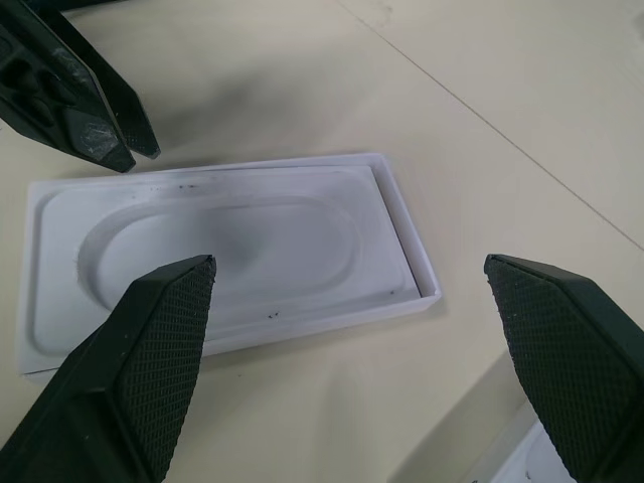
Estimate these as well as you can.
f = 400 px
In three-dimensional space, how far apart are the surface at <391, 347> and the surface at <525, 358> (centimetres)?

I'd say 8.8 cm.

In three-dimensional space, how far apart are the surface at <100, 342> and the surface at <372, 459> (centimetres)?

I'd say 12.1 cm.

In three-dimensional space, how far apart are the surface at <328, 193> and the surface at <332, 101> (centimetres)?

I'd say 8.2 cm.

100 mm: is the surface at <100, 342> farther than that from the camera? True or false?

false

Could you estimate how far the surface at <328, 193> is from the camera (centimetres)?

It's roughly 19.7 cm from the lens.

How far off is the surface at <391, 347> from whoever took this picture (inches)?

The depth is 6.6 in.

